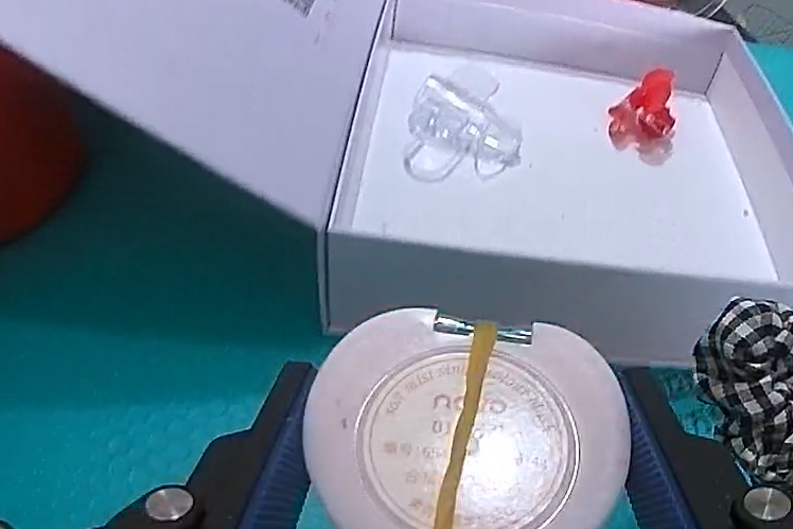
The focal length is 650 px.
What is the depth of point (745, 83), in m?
0.36
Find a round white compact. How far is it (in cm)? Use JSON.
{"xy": [548, 444], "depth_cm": 10.1}
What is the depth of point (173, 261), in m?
0.26
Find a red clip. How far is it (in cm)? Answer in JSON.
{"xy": [642, 119], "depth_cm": 37.0}
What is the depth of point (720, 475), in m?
0.08
